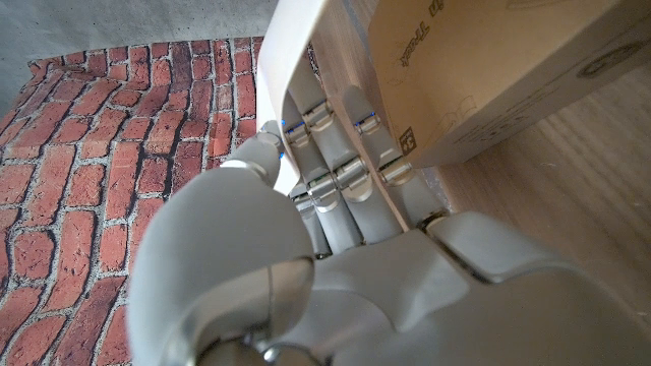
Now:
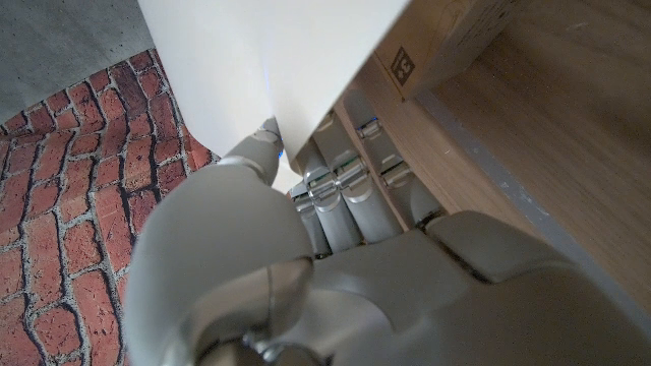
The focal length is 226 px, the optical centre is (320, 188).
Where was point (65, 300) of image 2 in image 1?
[52, 228]
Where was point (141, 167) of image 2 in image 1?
[166, 136]
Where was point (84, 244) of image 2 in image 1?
[90, 184]
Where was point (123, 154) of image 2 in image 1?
[155, 118]
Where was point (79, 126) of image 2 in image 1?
[127, 81]
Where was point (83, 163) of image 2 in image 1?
[118, 113]
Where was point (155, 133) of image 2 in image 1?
[188, 111]
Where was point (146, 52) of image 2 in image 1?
[207, 41]
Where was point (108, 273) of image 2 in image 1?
[99, 219]
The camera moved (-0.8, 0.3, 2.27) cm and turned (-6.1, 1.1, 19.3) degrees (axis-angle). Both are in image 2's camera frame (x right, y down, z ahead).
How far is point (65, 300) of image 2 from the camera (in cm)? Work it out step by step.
In image 1: (52, 228)
Lens distortion: small, but non-square pixels can throw off triangulation
Estimated depth ~ 43.5 cm
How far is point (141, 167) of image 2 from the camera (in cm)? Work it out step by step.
In image 1: (166, 136)
Lens distortion: small
With the camera's turn undone = (166, 136) rotated by (6.1, -1.1, -19.3) degrees = (144, 167)
Shift in x = 144 - 141 = 3 px, too small to triangulate
Estimated depth ~ 53.6 cm
